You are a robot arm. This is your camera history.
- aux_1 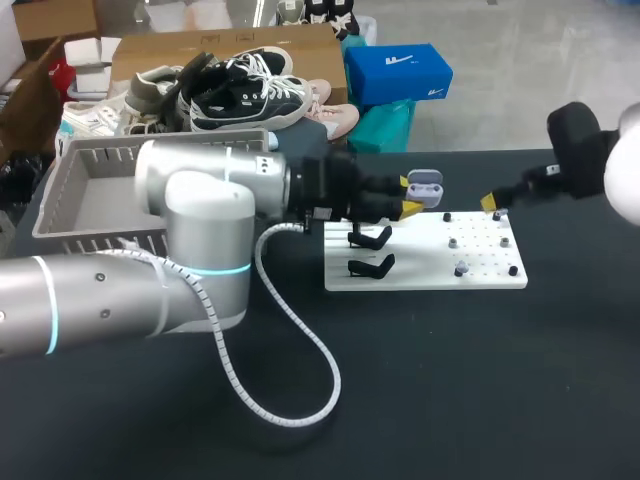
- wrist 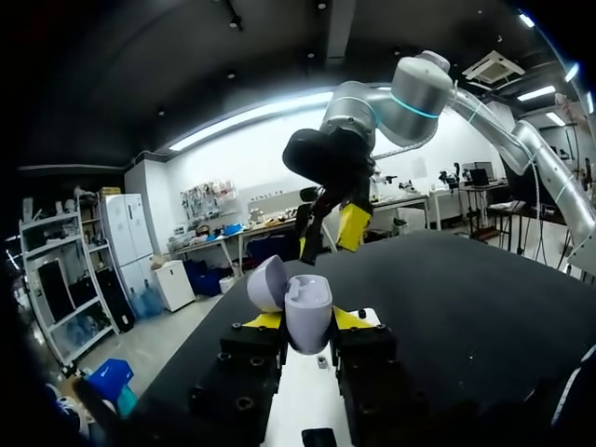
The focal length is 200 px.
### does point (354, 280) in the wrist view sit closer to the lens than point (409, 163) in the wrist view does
Yep.

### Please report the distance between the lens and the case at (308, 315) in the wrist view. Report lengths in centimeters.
9.0

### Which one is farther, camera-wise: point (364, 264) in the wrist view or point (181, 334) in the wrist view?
point (181, 334) in the wrist view

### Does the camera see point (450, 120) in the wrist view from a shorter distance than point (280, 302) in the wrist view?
Nope.

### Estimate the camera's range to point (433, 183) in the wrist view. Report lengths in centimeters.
275.7

